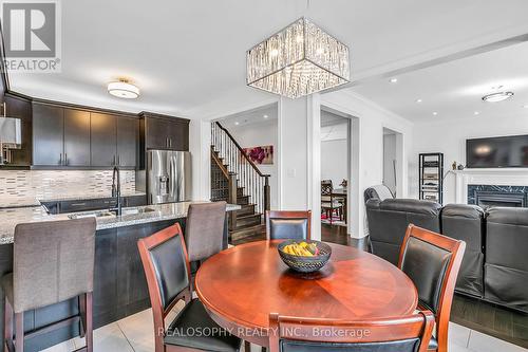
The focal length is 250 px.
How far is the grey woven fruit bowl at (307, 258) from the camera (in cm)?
133.5
